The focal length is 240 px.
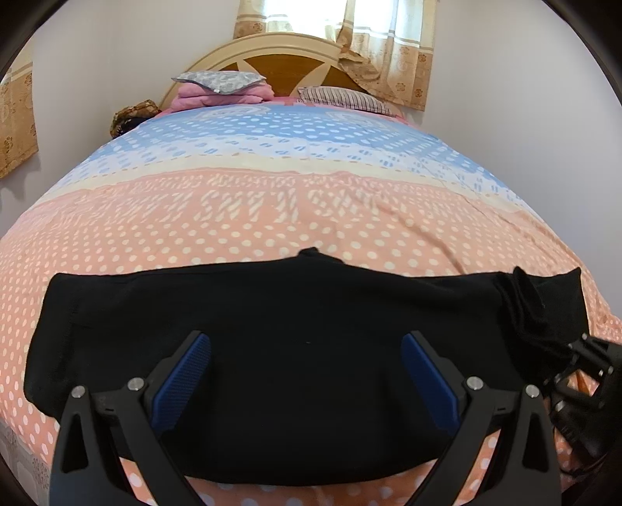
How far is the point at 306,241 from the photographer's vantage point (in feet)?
0.78

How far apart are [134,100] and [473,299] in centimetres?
220.2

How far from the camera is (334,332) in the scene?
149 millimetres

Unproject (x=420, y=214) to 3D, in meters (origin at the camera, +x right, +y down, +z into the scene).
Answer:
(0.148, -0.066, 0.276)

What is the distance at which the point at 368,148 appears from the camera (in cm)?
51.6

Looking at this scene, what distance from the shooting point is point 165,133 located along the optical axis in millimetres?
576

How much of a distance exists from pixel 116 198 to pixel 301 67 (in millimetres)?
1597

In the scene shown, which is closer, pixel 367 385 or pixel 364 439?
pixel 364 439

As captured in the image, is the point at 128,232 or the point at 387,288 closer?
the point at 387,288

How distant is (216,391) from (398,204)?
292mm

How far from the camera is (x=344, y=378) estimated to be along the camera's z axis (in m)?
0.12

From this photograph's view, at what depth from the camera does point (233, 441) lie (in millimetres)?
92

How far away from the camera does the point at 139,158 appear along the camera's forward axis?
40.7 cm

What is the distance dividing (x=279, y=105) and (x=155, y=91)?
1.12 m

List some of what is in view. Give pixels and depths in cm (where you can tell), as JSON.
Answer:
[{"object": "pink folded blanket", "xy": [192, 92], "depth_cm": 92.7}, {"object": "headboard", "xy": [280, 58]}]

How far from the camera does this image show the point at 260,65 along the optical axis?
3.904 feet

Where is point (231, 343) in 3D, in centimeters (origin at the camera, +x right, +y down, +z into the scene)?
(-4.4, 4.7, 13.5)

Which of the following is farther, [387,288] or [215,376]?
[387,288]
